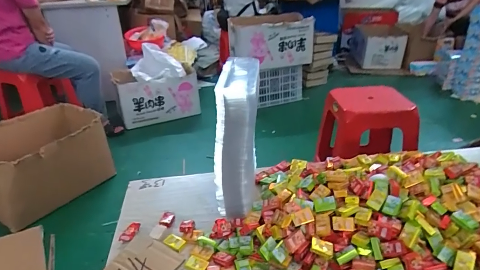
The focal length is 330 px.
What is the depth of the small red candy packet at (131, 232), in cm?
46.2
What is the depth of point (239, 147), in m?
0.468
